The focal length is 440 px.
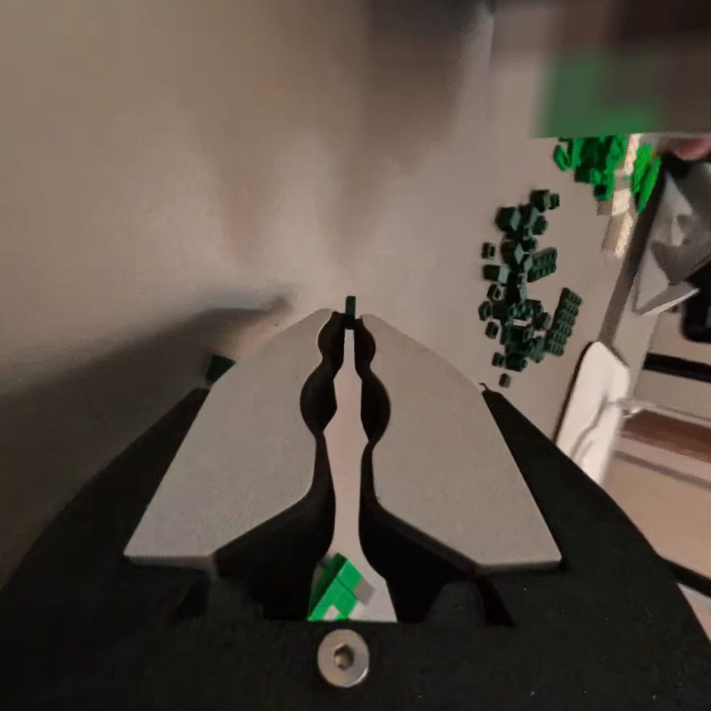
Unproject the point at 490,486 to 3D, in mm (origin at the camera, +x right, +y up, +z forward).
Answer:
(23, -22, 75)

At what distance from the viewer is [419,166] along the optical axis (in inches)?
7.16

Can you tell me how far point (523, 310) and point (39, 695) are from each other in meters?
0.25

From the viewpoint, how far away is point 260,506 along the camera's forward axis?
70 mm

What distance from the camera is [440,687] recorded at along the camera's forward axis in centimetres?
4.8

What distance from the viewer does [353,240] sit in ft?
0.54

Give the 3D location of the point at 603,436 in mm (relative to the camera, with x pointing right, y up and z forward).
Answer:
(254, -82, 458)

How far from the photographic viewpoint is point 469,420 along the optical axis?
0.09 m

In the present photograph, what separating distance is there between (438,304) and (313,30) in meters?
0.12

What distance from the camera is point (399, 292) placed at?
0.19 metres

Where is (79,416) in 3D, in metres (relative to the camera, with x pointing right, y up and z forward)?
(-0.069, -0.015, 0.111)

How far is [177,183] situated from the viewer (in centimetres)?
11.6

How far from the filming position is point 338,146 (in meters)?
0.15

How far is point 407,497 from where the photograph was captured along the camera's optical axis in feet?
0.24

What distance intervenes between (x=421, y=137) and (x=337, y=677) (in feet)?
0.59

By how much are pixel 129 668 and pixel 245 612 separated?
0.01 meters
